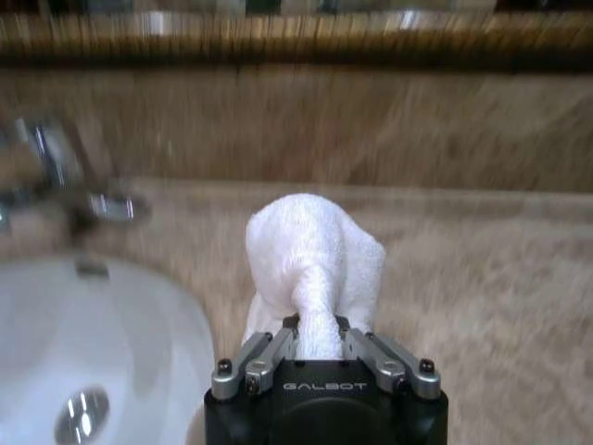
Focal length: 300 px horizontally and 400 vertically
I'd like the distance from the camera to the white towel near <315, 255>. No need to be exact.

That's 20 centimetres.

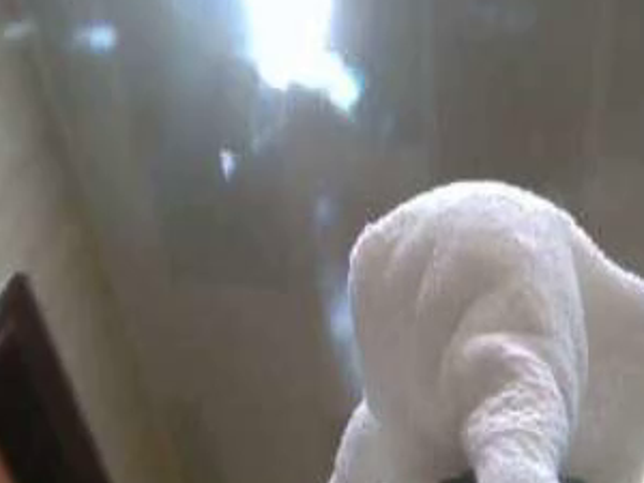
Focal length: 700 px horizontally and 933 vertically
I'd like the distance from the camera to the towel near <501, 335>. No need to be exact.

That's 19 centimetres.

